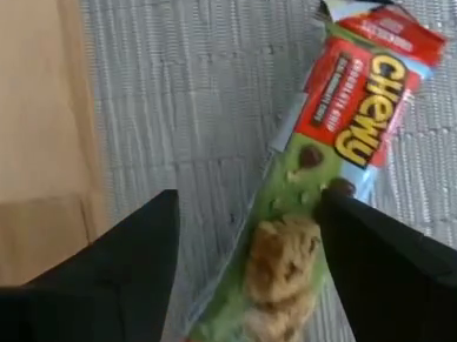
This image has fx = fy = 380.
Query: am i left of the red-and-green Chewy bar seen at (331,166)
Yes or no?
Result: yes
